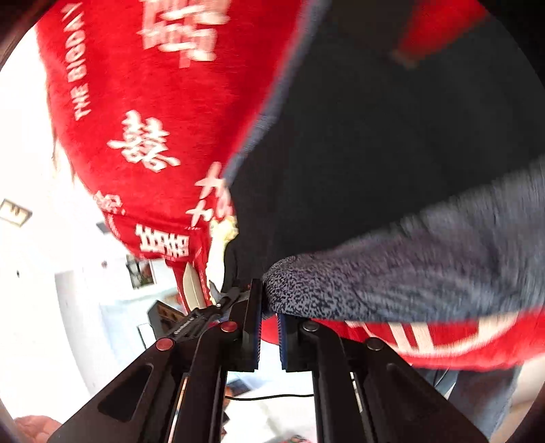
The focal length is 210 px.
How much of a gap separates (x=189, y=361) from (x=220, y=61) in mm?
383

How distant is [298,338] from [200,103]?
0.413 m

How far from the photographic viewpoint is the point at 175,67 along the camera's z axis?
0.838 ft

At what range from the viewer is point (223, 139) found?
0.426m

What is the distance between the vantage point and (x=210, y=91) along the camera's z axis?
30.9 centimetres

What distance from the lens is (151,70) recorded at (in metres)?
0.249

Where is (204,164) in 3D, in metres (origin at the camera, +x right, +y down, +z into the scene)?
(-0.163, -0.176, 0.507)

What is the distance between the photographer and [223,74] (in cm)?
27.7

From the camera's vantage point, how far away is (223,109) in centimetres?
35.1

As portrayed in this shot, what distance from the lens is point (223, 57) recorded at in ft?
0.805

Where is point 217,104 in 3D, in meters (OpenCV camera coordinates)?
(-0.096, -0.244, 0.338)

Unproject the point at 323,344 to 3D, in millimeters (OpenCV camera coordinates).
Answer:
(20, 40, 65)

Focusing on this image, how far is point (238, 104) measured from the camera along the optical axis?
1.116ft

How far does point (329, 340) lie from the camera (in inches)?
2.59
